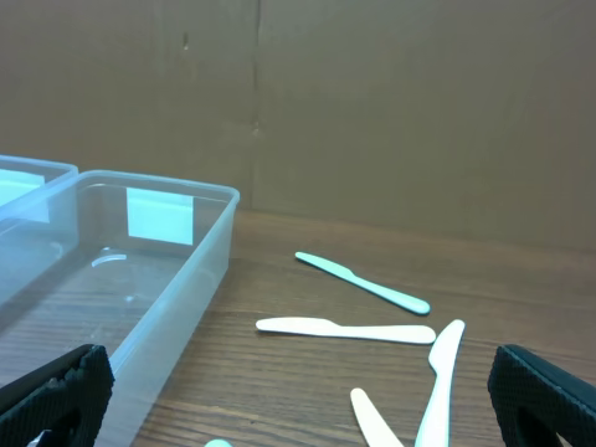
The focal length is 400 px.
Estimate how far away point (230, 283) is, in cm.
46.0
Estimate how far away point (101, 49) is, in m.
0.571
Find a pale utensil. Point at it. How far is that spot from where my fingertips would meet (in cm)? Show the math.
Where the fingertips would meet: pixel (293, 369), depth ≈ 9.5 cm
Pale utensil: pixel (291, 324), depth ≈ 39.8 cm
Ahead = object depth - fingertip depth = 39.8 - 9.5 = 30.3 cm
Right of the fingertips ≈ -0.3 cm
Down from the fingertips ≈ 6.7 cm
Straight-line distance = √(ahead² + right² + down²) = √(30.3² + (-0.3)² + 6.7²) = 31.0 cm
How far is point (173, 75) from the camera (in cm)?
57.6
